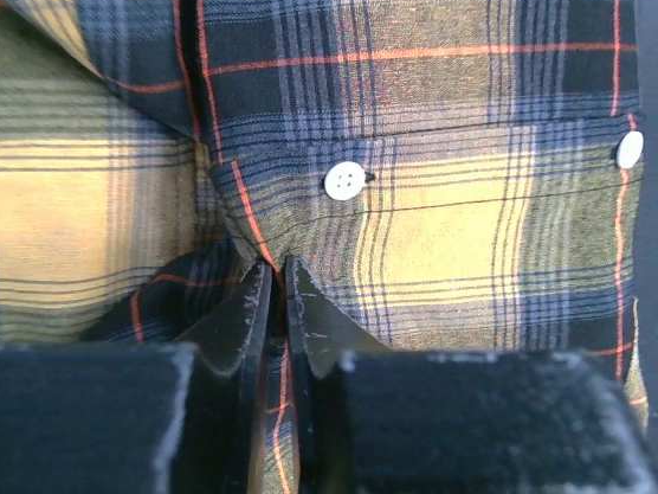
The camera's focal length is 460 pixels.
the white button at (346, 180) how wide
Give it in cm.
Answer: 1.4cm
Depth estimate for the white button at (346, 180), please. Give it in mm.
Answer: 146mm
